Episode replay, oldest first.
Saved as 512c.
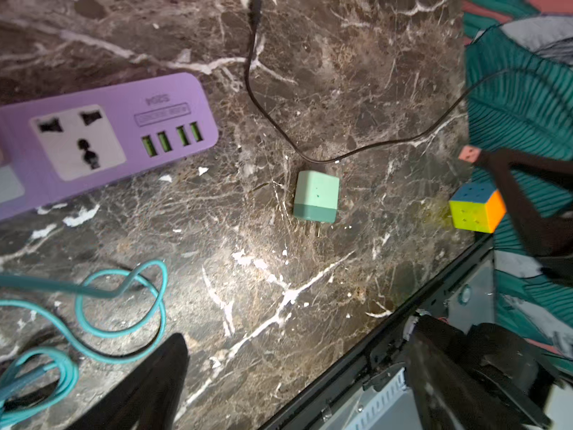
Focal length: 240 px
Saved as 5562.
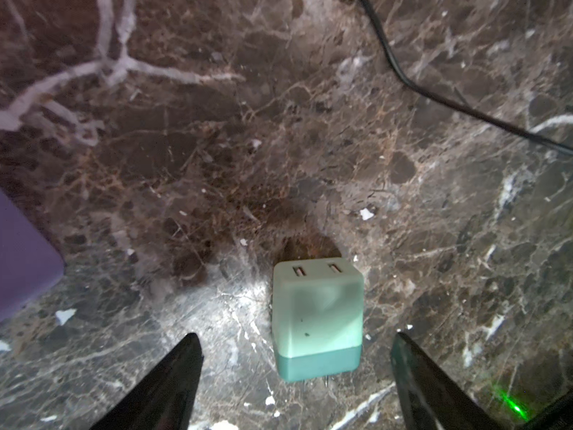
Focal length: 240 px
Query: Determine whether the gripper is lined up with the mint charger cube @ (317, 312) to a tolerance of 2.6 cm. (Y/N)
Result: Y.
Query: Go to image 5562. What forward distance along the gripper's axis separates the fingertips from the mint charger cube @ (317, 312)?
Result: 1.4 cm.
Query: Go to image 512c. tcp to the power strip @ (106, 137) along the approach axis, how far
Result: Approx. 8.6 cm.
